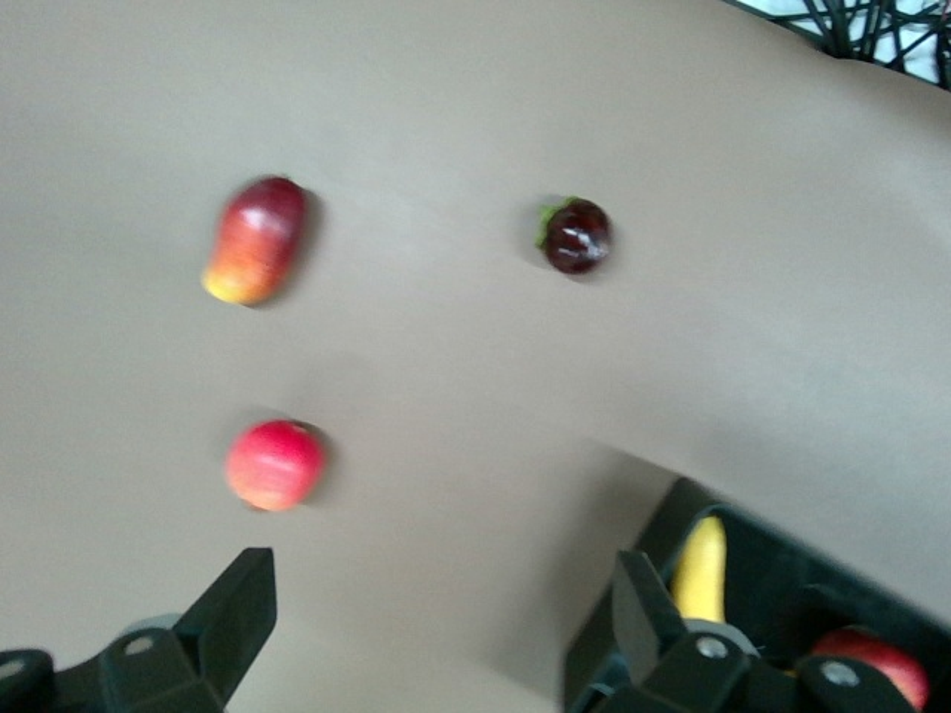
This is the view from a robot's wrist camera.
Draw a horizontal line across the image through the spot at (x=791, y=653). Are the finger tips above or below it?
Above.

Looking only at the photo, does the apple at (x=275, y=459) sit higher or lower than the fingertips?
Higher.

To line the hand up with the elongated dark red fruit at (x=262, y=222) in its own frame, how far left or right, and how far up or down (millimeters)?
171 mm left / 151 mm up.

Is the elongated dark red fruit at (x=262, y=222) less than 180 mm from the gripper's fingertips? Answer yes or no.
No.

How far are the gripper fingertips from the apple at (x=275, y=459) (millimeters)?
Approximately 364 mm.

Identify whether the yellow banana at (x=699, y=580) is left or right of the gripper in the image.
Right.

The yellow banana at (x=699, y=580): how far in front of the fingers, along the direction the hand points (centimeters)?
Approximately 30.4 cm.

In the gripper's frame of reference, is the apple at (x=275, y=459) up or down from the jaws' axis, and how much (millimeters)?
49 mm down.

